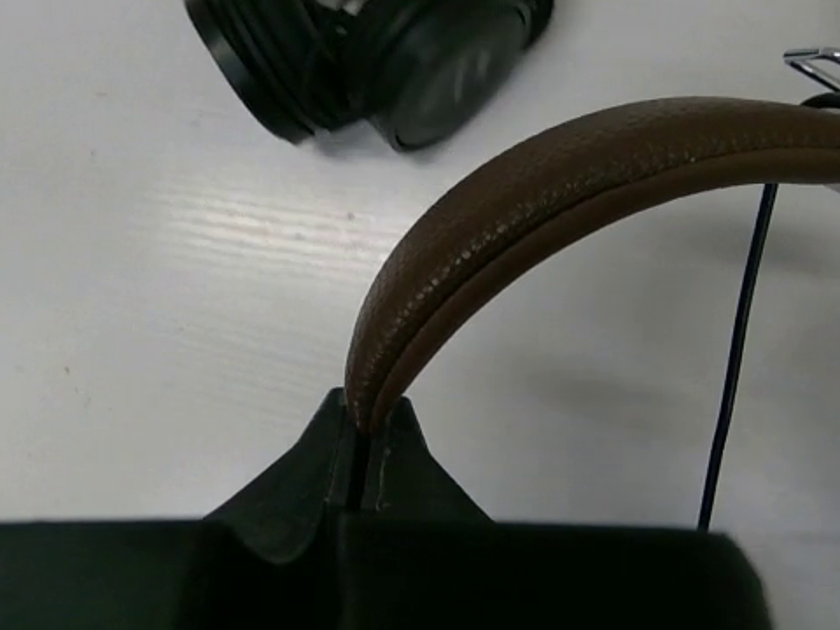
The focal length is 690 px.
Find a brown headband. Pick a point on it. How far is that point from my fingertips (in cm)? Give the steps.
Where the fingertips would meet: pixel (370, 407), depth ≈ 14.9 cm
Brown headband: pixel (592, 167), depth ≈ 9.9 cm
Ahead = object depth − fingertip depth = 9.9 − 14.9 = -5.0 cm
Right of the fingertips ≈ 3.4 cm
Down from the fingertips ≈ -4.0 cm
Straight-line distance = √(ahead² + right² + down²) = √((-5.0)² + 3.4² + (-4.0)²) = 7.2 cm
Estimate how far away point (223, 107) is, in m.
0.292
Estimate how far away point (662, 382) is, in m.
0.274
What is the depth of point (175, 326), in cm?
30.2
